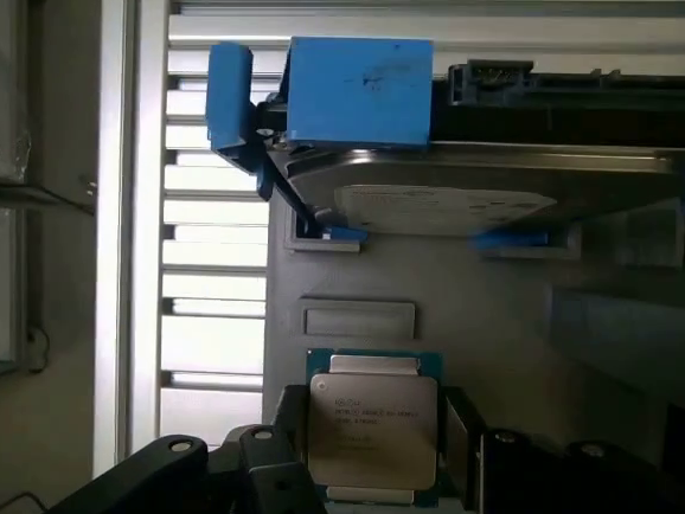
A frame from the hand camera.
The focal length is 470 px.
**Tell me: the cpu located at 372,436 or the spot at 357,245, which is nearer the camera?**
cpu located at 372,436

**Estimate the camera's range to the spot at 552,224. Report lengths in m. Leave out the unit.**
0.180

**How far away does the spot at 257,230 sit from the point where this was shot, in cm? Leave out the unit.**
24.9

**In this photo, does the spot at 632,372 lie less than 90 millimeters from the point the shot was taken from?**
No.

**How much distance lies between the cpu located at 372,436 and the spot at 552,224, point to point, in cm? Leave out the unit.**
10.7

